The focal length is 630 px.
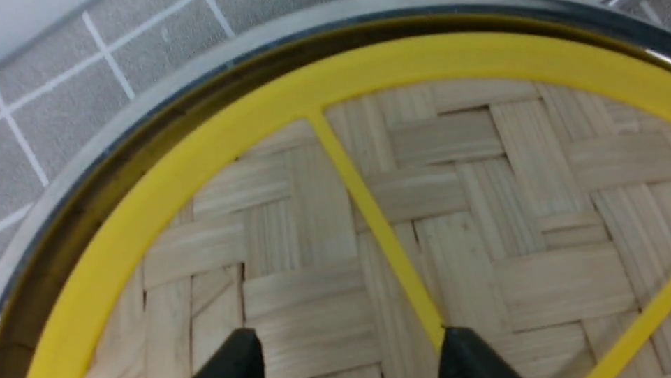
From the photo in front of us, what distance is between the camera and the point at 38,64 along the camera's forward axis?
24.8 centimetres

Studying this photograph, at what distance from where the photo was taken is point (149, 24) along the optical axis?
0.247 m

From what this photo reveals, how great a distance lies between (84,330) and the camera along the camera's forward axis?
154mm

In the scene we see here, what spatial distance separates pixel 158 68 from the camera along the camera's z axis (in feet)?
0.801

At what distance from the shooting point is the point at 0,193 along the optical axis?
0.239m

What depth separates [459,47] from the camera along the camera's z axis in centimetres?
16.2

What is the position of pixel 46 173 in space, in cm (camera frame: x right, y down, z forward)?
(-10.8, -0.6, 23.9)

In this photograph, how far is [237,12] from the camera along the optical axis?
24.4 cm

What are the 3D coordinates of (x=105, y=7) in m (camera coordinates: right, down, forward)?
(-0.089, -0.070, 0.250)

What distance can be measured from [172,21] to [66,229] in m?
0.113

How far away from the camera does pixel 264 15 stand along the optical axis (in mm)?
243

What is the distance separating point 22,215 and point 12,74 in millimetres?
56

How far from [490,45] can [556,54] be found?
0.054ft

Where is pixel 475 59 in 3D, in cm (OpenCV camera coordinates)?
(3.5, -3.3, 16.2)

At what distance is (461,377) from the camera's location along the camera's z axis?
9.9 cm

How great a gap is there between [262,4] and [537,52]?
12.0 cm
